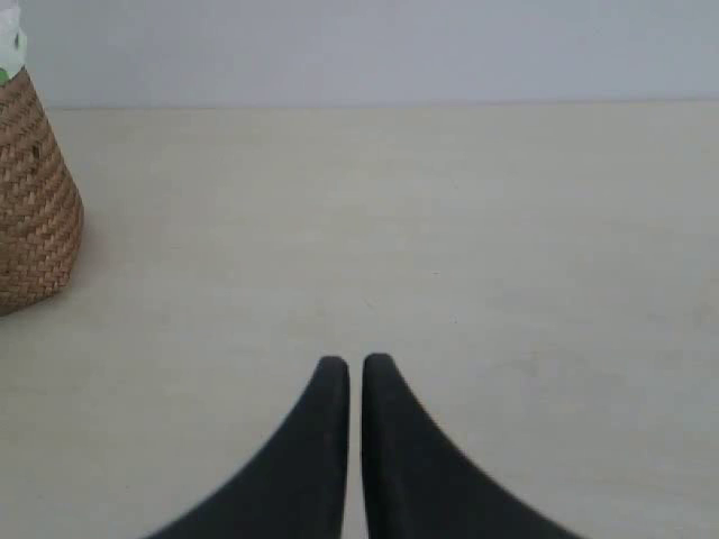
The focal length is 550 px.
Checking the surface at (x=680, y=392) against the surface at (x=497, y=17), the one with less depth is the surface at (x=680, y=392).
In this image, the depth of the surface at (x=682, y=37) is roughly 56.3 centimeters.
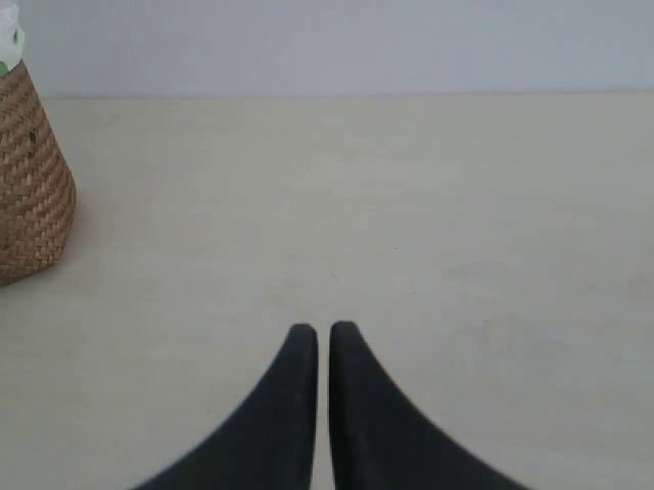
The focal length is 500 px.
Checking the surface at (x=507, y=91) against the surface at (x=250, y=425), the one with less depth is the surface at (x=250, y=425).
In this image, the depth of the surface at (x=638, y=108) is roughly 57.0 centimeters.
